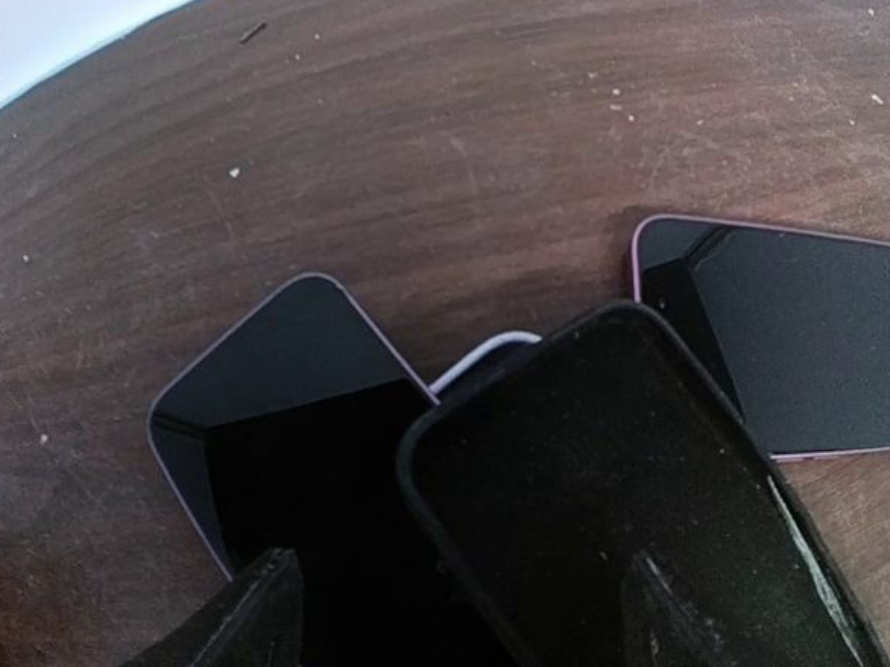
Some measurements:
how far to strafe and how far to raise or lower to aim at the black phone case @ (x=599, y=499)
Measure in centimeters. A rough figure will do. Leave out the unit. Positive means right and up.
[3, 1]
